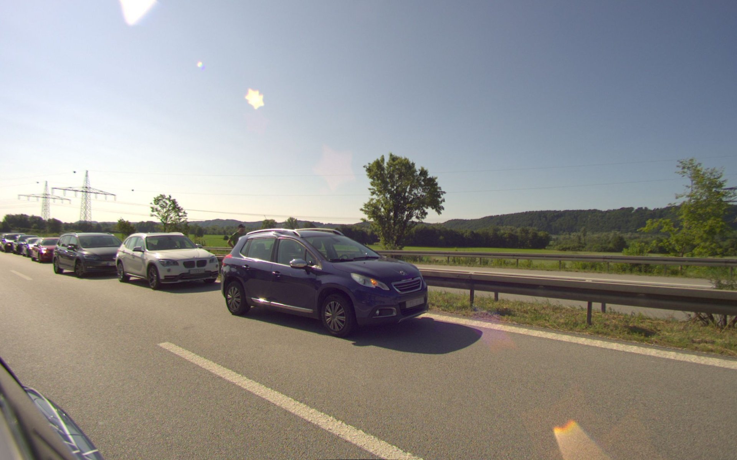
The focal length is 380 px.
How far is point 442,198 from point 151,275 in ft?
78.4

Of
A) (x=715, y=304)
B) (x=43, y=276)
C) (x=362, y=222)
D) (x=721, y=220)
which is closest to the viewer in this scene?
(x=715, y=304)

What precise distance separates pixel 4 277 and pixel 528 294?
18.6 m

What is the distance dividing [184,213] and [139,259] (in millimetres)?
59580

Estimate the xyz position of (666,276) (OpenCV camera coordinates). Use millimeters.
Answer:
(11999, 1851, 15105)

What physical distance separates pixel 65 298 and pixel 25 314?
2.12 m

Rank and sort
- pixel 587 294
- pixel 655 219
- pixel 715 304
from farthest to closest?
pixel 655 219
pixel 587 294
pixel 715 304

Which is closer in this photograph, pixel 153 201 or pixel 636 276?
pixel 636 276

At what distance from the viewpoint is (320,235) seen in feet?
21.5

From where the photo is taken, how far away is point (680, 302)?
4963mm

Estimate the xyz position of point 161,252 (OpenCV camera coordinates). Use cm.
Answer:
(-576, 65, 1098)

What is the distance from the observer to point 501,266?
20195mm

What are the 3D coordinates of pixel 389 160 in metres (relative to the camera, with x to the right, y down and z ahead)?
(2.22, -5.48, 31.54)

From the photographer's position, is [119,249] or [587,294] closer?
[587,294]

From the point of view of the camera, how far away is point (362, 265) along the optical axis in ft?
18.3

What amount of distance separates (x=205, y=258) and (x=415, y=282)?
751 centimetres

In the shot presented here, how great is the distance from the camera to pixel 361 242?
7.08 meters

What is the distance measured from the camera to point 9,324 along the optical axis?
653cm

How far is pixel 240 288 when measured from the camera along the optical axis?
6831 mm

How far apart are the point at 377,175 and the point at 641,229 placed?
1734cm

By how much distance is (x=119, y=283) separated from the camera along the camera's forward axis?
12109 millimetres

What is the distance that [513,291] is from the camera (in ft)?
21.1

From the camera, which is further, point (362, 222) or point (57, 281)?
point (362, 222)
